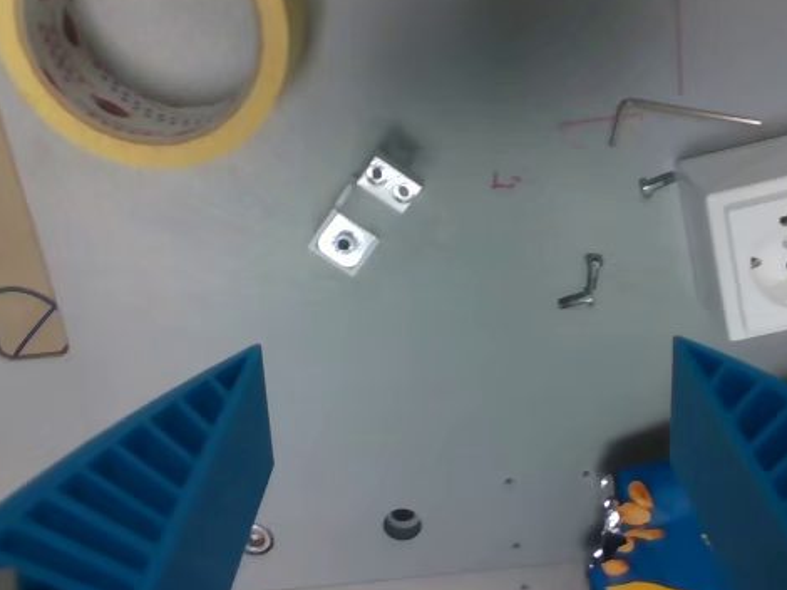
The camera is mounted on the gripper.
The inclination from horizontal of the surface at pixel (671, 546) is 12°.
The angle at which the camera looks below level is 67°.
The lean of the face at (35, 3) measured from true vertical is 2°.
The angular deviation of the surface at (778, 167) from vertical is 6°.
